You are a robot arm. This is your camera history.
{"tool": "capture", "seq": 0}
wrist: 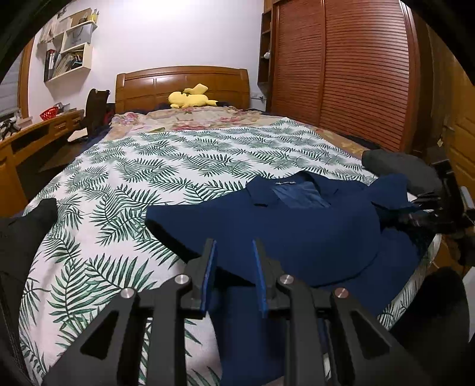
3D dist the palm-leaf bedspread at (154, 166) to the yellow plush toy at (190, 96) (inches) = 54.2
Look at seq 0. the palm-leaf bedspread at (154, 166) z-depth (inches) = 18.9
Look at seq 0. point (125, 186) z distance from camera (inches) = 14.0
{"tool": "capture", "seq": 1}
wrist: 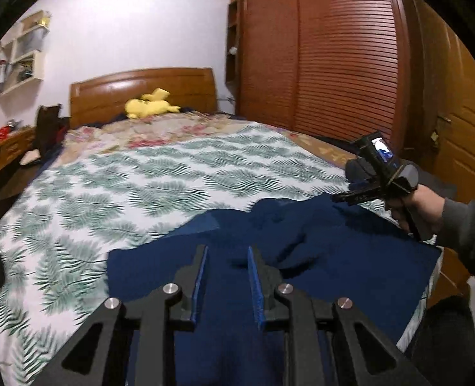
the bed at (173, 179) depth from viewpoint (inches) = 21.5
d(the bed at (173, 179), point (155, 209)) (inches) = 6.3
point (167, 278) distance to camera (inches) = 9.0
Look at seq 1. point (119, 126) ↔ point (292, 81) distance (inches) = 50.1
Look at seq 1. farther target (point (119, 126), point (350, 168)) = point (119, 126)
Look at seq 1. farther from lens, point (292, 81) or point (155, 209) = point (292, 81)
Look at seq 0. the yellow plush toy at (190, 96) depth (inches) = 59.9
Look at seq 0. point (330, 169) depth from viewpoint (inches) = 21.2
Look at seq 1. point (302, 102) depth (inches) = 42.8
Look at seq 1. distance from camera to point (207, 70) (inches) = 69.9
